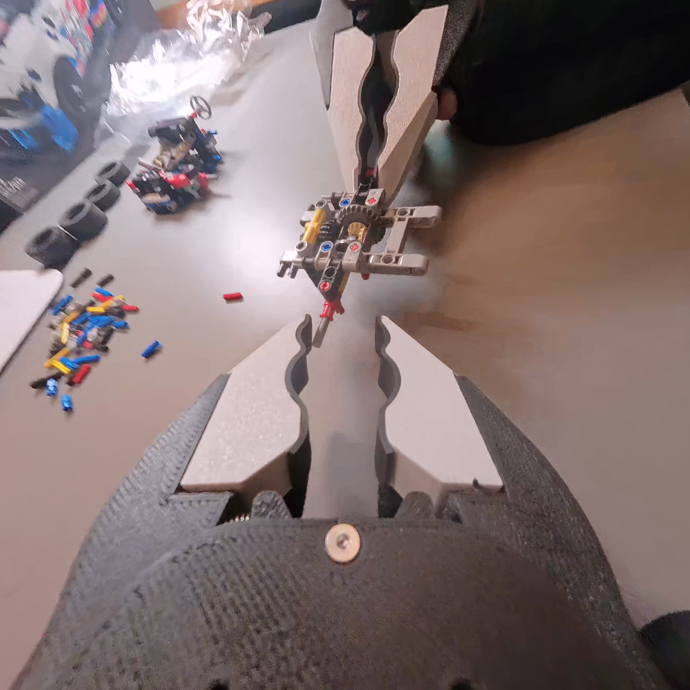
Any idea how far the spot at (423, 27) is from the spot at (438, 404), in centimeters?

Approx. 19 centimeters

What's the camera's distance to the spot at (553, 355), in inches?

Approx. 6 inches

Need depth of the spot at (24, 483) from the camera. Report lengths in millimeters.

Approx. 206 millimeters

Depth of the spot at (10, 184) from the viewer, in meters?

Approx. 0.40 meters

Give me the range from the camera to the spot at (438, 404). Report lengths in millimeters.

Approx. 84 millimeters

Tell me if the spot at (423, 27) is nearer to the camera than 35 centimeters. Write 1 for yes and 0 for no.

1

